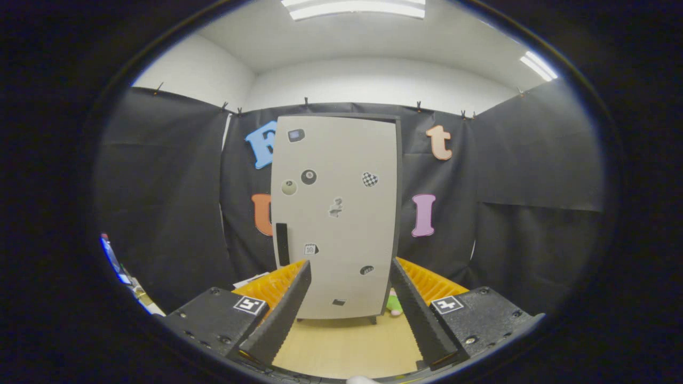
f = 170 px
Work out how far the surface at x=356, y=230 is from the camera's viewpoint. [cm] 45.4 centimetres
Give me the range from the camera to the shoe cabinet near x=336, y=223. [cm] 44.4 centimetres
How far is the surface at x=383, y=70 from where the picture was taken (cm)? 102.1 centimetres
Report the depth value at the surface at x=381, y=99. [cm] 102.5 centimetres
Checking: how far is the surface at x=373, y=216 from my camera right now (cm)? 45.9 centimetres
